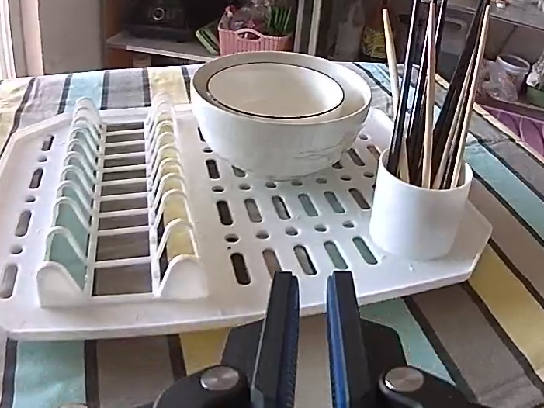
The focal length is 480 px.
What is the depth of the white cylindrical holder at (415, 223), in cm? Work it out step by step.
Actual size ≈ 6.5 cm
Edge pixels: (372, 201), (462, 215)
Apparent size = sqrt((462 - 372)^2 + (215 - 201)^2) = 91 px
Distance = focal length * actual size / apparent size = 480 * 6.5 / 91 = 34.3 cm
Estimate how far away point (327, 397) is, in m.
0.241
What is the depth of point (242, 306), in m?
0.281
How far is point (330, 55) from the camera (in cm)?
167.5
